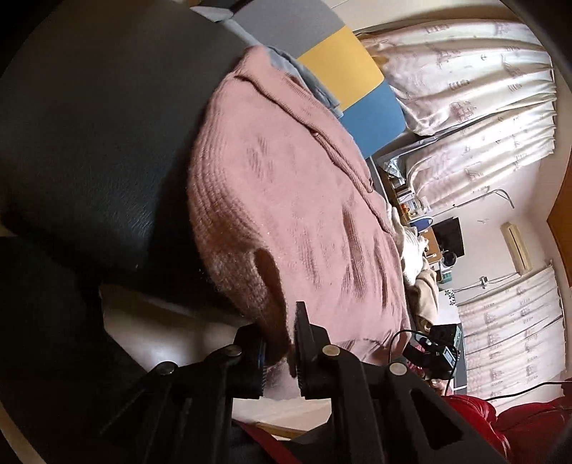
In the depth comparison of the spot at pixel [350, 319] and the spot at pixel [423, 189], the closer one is the spot at pixel [350, 319].
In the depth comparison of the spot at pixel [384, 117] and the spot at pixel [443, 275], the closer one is the spot at pixel [384, 117].
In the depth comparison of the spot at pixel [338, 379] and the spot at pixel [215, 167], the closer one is the spot at pixel [338, 379].
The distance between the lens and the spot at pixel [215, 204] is 10.8 cm.
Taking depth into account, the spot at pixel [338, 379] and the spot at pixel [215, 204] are 9.7 cm apart.
